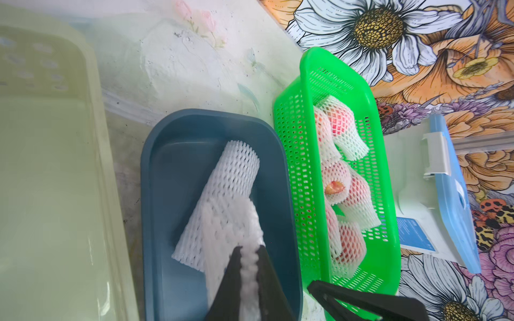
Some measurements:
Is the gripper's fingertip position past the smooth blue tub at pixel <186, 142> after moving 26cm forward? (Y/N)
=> Y.
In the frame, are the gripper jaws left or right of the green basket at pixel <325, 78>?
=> left
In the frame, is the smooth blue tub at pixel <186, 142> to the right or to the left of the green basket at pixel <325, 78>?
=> left
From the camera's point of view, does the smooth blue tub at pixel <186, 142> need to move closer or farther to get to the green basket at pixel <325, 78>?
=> farther
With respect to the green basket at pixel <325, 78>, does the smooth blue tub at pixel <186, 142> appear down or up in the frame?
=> down
